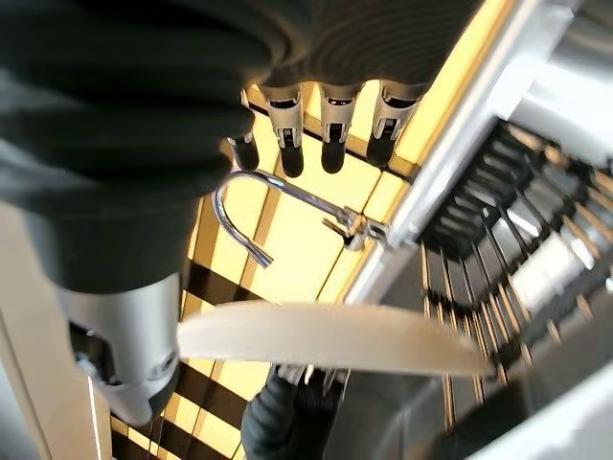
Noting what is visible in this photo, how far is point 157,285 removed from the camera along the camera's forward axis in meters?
0.077

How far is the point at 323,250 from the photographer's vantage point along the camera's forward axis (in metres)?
0.758

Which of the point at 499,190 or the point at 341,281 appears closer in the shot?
the point at 499,190

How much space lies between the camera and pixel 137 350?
0.087 m

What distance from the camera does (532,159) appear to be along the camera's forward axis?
1.288ft

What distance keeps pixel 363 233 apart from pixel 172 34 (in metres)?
0.563

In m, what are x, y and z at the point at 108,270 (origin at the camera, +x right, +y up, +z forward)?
(-0.039, -0.006, 0.065)

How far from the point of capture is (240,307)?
197mm

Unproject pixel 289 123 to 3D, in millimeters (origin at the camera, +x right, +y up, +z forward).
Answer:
(-1, 66, 164)

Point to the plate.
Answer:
(325, 335)

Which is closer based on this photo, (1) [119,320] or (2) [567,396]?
(1) [119,320]

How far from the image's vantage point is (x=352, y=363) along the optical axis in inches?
6.81

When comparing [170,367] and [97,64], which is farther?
[170,367]

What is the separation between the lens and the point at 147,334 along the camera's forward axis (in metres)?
0.086

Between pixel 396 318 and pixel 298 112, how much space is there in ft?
0.452

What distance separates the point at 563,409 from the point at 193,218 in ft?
0.816

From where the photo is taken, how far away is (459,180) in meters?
0.450
